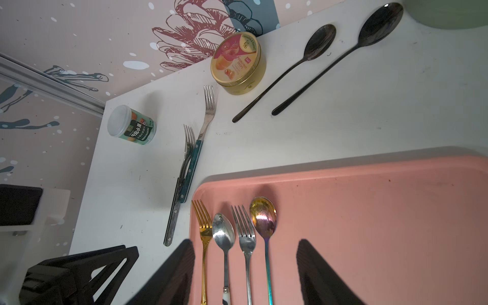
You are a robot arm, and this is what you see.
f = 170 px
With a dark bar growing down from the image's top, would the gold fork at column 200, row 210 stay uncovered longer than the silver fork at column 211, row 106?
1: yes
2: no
1
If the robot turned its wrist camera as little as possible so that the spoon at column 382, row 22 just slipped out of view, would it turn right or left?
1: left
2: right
1
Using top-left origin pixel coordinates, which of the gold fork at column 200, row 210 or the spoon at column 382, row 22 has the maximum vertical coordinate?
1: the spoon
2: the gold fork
2
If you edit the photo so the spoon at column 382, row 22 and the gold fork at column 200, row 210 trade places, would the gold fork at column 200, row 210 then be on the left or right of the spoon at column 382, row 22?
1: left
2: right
2
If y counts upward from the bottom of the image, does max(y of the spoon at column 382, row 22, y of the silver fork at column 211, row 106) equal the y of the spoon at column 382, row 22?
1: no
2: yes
2
